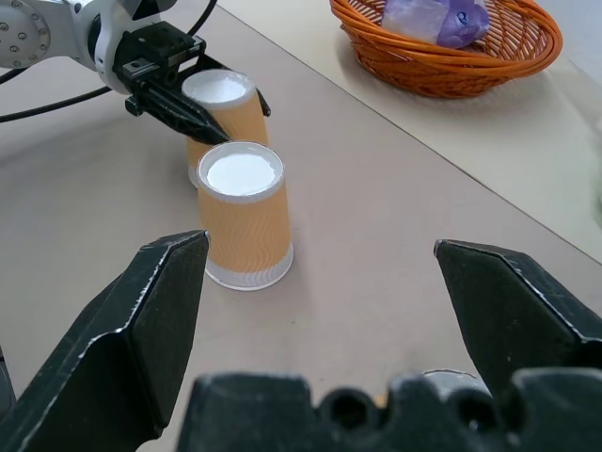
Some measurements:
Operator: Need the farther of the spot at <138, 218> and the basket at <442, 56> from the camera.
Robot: The farther one is the basket at <442, 56>.
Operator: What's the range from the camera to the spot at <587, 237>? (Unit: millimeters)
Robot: Roughly 323 millimeters from the viewpoint.
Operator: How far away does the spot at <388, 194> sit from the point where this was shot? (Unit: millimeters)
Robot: I'd say 341 millimeters.
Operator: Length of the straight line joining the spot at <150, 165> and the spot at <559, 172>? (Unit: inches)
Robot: My estimate is 16.0 inches.
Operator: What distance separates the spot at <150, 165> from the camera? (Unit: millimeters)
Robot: It's 336 millimeters away.
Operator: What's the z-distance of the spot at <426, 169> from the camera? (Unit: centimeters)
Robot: Roughly 36.9 centimeters.
